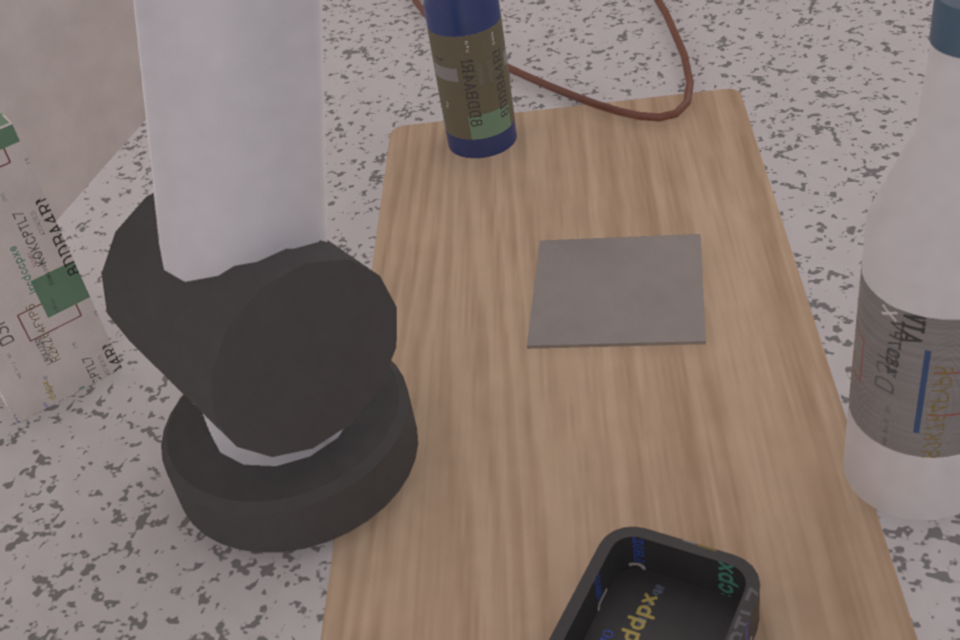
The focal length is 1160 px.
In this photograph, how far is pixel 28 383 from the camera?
2.062 feet

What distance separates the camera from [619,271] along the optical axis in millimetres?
663

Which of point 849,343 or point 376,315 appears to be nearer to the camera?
point 376,315

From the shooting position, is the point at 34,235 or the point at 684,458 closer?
the point at 684,458

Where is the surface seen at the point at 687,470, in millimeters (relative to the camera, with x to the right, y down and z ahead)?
(97, 71, 545)

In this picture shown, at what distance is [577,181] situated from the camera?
0.743 meters

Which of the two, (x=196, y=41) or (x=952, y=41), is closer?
(x=952, y=41)

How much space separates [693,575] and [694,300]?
0.190m

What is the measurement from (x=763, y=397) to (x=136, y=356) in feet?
1.151

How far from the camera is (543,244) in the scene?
69.3 cm

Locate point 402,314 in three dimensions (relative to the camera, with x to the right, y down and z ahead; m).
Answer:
(-0.044, -0.003, 0.664)

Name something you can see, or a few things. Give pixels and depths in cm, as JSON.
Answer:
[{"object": "tile", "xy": [618, 292], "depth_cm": 64.9}]

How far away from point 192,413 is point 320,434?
91 mm

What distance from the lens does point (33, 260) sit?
598mm

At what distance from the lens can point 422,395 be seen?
61.0 centimetres

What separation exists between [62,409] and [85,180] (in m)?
0.475

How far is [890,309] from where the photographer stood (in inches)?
17.50

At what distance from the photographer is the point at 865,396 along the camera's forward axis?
483 mm
